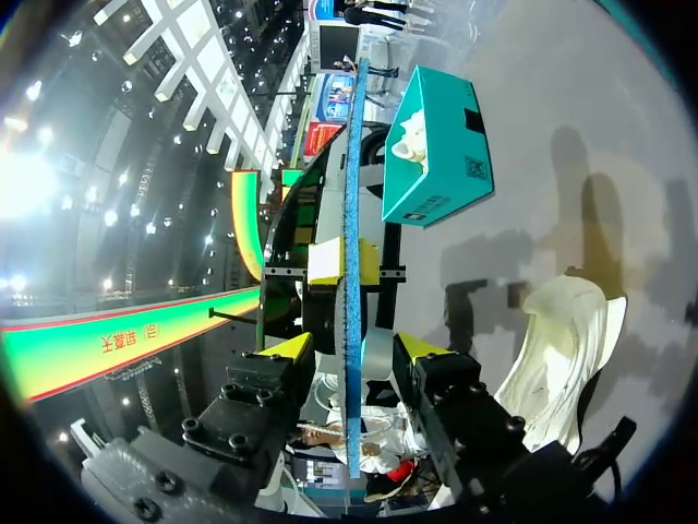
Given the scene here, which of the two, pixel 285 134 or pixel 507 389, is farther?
pixel 285 134

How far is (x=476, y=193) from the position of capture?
389 millimetres

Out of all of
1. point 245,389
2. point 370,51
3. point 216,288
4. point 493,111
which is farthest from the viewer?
point 216,288

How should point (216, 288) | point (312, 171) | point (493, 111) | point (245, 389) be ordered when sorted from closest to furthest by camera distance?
point (245, 389)
point (493, 111)
point (312, 171)
point (216, 288)

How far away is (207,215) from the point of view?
17.481ft

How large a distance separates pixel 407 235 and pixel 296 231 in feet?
6.96

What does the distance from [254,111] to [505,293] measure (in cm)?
785.2

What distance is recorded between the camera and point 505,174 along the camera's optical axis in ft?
1.06

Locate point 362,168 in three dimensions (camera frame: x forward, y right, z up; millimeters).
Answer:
(794, 30, 296)

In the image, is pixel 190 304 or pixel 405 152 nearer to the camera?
pixel 405 152

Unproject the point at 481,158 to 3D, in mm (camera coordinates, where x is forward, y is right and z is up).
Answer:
(362, 238, 173)

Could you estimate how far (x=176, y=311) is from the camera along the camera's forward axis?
4316 mm

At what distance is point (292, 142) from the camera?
666.7 centimetres

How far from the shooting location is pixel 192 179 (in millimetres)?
4575

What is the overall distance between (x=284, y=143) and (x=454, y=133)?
7.51 meters

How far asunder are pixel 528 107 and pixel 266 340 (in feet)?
9.96

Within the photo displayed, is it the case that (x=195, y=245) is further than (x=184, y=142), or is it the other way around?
(x=195, y=245)

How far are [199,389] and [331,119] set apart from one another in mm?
9031

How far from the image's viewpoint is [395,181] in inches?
28.56

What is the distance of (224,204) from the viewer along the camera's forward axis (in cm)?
586.4

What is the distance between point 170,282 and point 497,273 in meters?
6.18

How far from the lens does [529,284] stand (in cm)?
25.9

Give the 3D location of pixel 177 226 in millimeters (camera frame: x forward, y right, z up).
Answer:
(4374, -4272, 597)
